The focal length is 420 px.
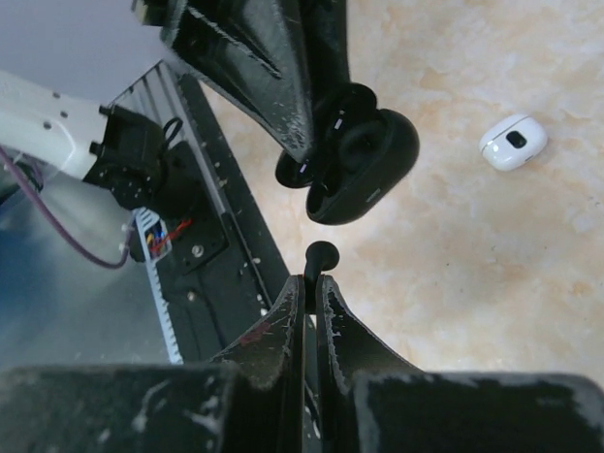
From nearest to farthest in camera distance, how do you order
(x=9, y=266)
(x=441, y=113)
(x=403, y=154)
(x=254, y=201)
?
(x=403, y=154) → (x=441, y=113) → (x=254, y=201) → (x=9, y=266)

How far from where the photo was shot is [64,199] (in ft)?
2.291

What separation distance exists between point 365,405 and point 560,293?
34.9cm

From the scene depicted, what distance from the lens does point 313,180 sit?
0.655 feet

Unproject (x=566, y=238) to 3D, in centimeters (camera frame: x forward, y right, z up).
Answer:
(33.1, 21.8, -1.0)

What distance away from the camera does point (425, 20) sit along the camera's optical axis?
19.25 inches

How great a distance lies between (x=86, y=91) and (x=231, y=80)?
640 millimetres

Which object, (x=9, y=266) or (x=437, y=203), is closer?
(x=437, y=203)

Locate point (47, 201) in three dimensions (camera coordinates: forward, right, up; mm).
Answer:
(721, -425, 42)

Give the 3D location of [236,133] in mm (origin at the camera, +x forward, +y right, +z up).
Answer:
(570, -88, 125)

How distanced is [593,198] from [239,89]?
0.307 m

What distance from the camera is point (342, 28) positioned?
190 millimetres

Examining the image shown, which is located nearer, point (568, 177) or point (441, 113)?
point (568, 177)

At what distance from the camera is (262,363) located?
76 millimetres

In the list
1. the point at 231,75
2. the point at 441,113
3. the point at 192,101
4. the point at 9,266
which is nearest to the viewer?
the point at 231,75

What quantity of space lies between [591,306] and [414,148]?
0.238m

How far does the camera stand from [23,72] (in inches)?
25.87

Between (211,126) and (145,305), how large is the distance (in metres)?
0.258

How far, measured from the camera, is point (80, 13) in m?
0.629

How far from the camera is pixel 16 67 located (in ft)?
2.128

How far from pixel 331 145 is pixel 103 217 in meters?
0.544

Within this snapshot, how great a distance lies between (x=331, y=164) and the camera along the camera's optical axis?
0.618 ft
